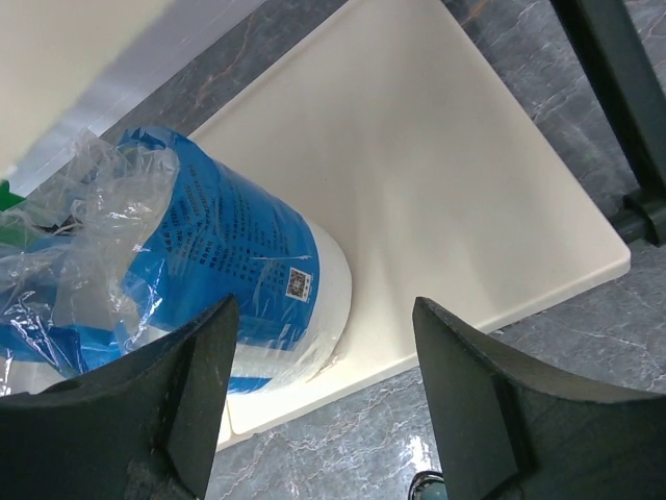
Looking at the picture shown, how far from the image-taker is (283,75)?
1.010 ft

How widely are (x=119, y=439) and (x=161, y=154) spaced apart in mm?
107

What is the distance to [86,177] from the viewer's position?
0.513ft

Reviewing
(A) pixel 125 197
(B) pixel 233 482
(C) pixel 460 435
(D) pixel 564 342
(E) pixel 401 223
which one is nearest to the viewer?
(C) pixel 460 435

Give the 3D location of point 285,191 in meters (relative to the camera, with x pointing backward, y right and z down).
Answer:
(-0.275, -0.031, -0.040)

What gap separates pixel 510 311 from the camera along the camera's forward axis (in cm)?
18.4

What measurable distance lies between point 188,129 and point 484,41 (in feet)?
0.900

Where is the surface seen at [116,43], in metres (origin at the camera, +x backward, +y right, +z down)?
(-0.399, -0.213, -0.206)

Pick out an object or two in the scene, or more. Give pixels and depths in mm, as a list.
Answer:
- blue roll (218, 271): 147 mm

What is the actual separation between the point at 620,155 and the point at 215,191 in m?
0.194

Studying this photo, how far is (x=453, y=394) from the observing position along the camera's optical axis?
4.10 inches

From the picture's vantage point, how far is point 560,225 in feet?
0.599

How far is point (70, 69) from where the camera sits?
0.414 m

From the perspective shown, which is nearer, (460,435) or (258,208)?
(460,435)

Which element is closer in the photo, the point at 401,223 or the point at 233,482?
the point at 401,223

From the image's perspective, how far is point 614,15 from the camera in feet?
0.462

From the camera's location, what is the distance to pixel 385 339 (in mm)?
211

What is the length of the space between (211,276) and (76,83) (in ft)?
1.347
